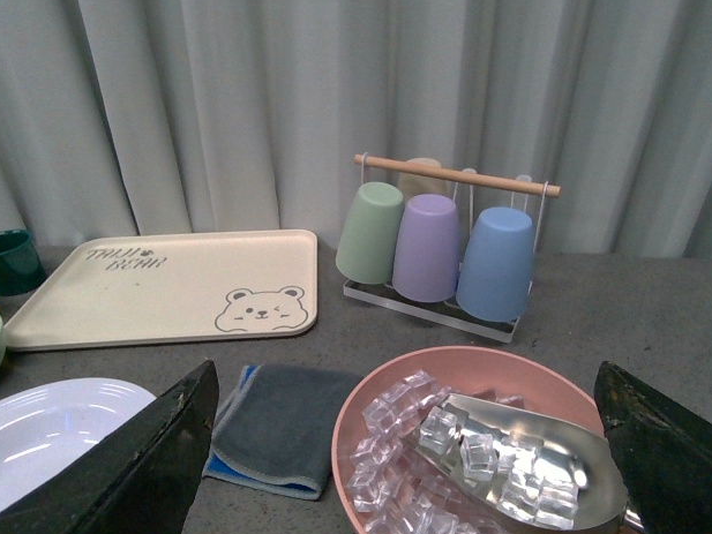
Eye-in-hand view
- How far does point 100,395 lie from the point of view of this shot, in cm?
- about 44 centimeters
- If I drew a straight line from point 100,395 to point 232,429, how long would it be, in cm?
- about 14 centimeters
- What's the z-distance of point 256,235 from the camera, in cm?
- about 77 centimeters
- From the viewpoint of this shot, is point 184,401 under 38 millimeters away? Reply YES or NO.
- NO
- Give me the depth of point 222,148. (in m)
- about 0.68 meters
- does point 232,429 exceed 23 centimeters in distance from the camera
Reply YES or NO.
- YES
